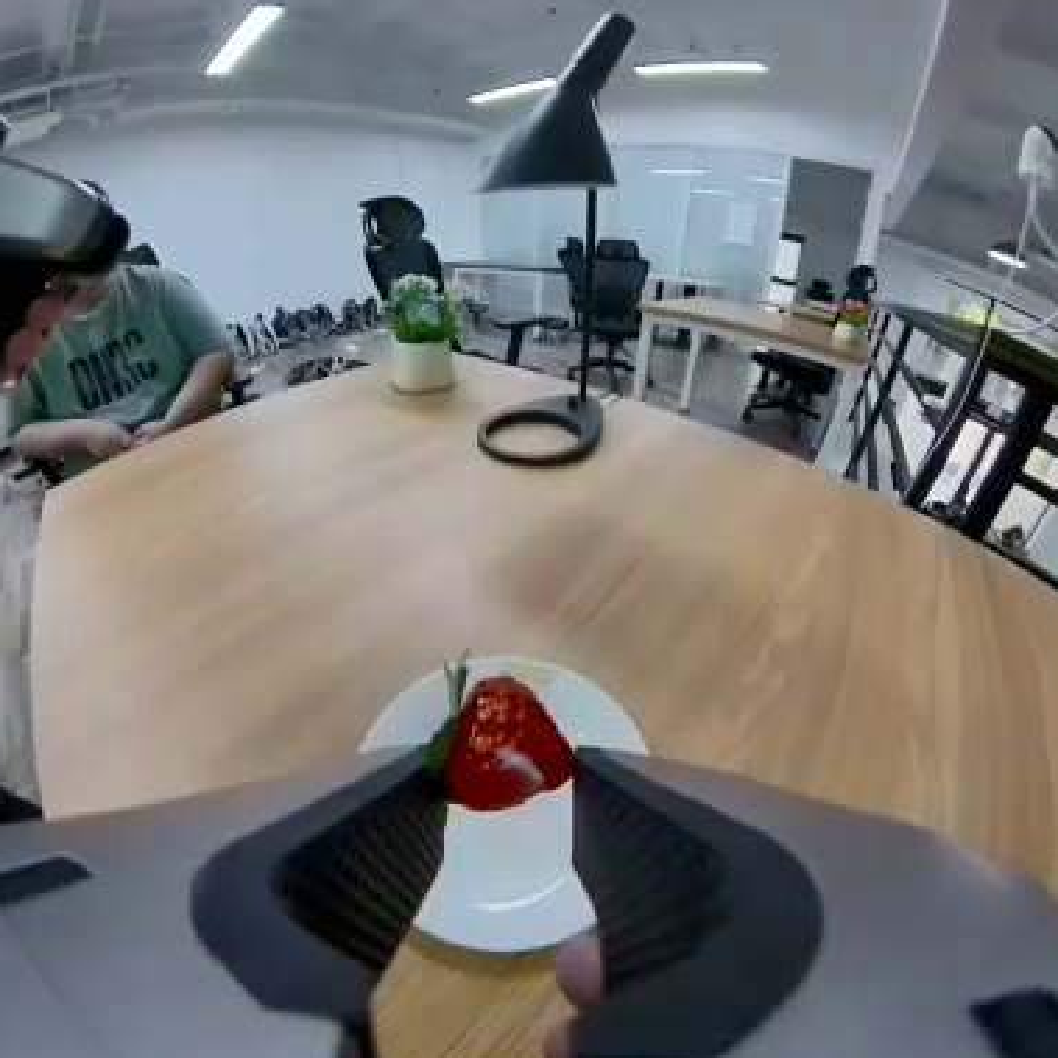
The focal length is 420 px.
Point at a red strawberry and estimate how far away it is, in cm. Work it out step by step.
Location: (503, 746)
Endpoints: (487, 812), (524, 686)
Apparent span = √((524 - 487)² + (812 - 686)²) = 131 px
Physical span ≈ 2.9 cm
Depth = focal length · physical span / apparent span = 420 · 2.9 / 131 = 9.3 cm
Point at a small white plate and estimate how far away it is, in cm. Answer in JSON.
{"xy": [512, 886], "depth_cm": 16.2}
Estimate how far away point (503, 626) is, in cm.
28.6
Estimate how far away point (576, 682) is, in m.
0.242
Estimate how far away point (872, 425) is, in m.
1.587
